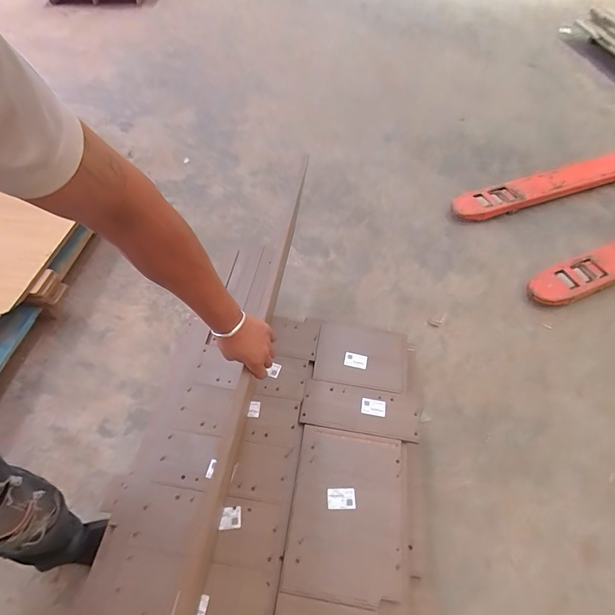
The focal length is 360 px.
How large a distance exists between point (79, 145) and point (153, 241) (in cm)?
13.0

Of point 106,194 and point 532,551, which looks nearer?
point 106,194

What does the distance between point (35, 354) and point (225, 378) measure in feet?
2.52

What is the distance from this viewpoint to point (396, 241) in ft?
5.58

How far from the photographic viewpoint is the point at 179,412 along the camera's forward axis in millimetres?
907

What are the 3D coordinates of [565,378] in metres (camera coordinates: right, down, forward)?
(0.923, 0.253, 1.291)

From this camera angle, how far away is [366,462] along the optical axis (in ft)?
2.76

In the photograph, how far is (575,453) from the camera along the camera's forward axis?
3.760 feet

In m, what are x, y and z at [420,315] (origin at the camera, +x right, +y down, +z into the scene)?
(0.454, 0.032, 1.456)

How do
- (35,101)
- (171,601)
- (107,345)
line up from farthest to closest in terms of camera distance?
(107,345), (171,601), (35,101)

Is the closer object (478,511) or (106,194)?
(106,194)

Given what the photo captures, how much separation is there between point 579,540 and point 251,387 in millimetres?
974

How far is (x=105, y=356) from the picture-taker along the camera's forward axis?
4.130 feet

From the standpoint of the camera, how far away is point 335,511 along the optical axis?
0.78 metres

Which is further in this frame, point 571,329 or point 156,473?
point 571,329

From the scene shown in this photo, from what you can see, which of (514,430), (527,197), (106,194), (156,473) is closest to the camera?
(106,194)

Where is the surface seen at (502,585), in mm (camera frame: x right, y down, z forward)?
(498, 709, 922)

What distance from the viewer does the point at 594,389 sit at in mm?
1259

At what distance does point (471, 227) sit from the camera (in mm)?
1740

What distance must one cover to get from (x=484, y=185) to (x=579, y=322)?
0.80 metres

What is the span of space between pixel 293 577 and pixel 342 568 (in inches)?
3.80

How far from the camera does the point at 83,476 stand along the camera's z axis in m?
1.05

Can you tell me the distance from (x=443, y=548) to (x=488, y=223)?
1397 mm
